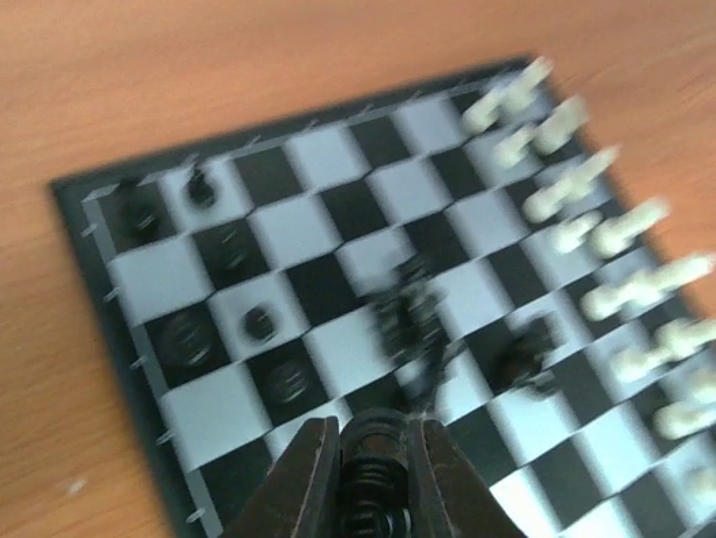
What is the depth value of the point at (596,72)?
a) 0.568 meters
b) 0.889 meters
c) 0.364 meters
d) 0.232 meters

c

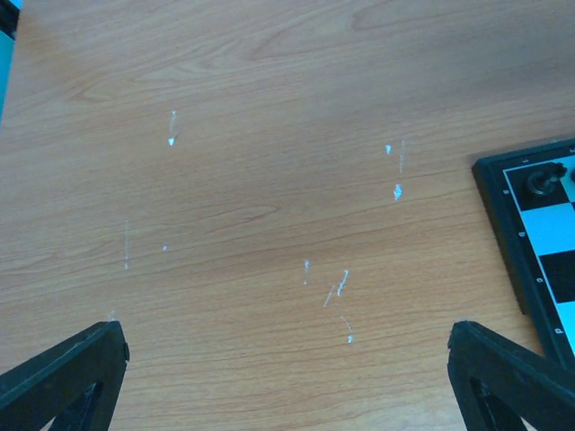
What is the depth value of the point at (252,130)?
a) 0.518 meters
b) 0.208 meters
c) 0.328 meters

c

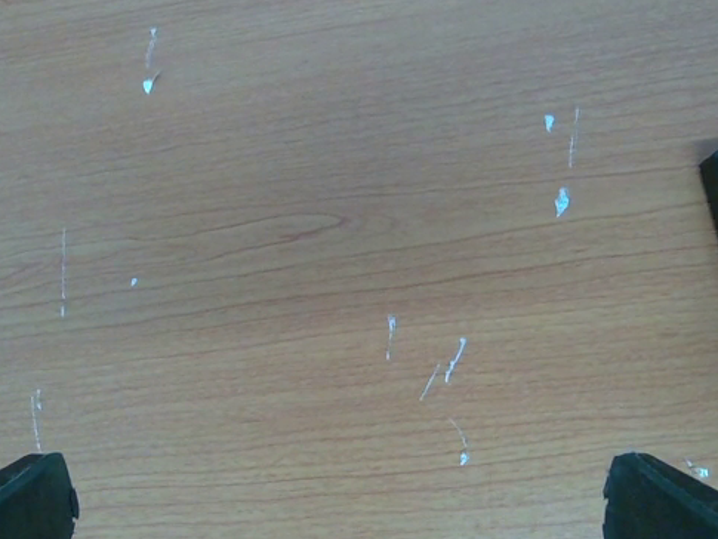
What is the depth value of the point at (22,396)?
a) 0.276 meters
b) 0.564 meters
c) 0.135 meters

a

